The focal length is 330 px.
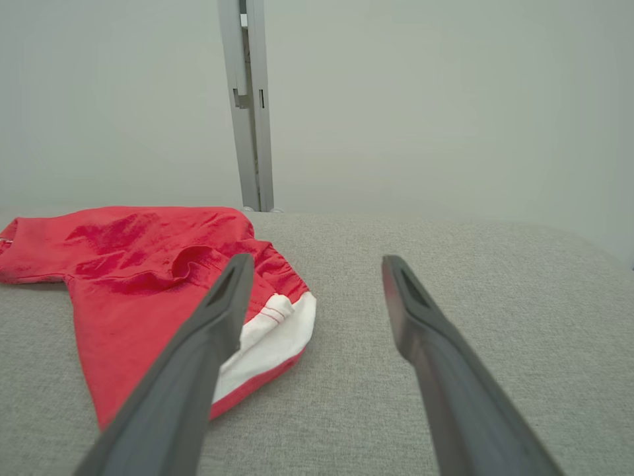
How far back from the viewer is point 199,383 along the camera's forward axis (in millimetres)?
68

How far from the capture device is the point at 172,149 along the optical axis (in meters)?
0.714

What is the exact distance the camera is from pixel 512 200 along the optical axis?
74.3 centimetres

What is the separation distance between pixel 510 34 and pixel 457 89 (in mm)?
123

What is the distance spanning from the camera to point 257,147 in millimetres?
710

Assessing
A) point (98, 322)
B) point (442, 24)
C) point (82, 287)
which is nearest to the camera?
point (98, 322)

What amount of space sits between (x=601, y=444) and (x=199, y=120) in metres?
0.746

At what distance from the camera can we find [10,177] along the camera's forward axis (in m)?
0.758

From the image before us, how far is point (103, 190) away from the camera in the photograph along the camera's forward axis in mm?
769

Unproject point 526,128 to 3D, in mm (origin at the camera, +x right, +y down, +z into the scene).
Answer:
(426, -222, 665)

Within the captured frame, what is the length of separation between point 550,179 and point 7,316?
0.918m

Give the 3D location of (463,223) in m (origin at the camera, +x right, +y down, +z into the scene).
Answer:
(0.194, -0.019, 0.438)

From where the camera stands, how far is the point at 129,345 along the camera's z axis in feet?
0.721

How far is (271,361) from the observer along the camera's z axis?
203mm

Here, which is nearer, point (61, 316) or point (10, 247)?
point (61, 316)

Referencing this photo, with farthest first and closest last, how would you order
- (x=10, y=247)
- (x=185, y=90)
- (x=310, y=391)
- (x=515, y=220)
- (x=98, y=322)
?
(x=515, y=220), (x=185, y=90), (x=10, y=247), (x=98, y=322), (x=310, y=391)

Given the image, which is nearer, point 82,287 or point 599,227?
point 82,287

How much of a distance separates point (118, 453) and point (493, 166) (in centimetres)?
79.6

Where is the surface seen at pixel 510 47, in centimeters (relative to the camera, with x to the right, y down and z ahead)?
(35.7, -35.0, 59.8)

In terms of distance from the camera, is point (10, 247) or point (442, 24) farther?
point (442, 24)

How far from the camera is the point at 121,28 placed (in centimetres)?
59.9

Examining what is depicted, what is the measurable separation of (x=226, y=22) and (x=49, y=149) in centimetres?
51.2

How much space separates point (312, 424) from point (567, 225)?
32.65 inches
